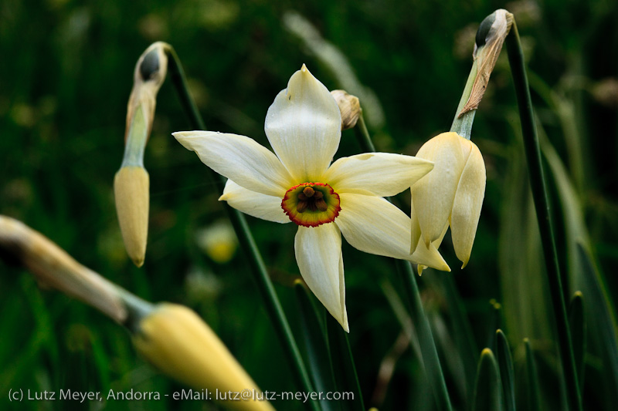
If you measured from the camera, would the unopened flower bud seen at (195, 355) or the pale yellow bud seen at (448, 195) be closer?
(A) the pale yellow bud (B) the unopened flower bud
(B)

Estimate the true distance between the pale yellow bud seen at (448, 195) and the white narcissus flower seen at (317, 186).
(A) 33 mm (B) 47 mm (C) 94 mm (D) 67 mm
(A)

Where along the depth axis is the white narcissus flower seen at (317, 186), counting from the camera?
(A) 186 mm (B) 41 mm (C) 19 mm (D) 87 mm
(A)

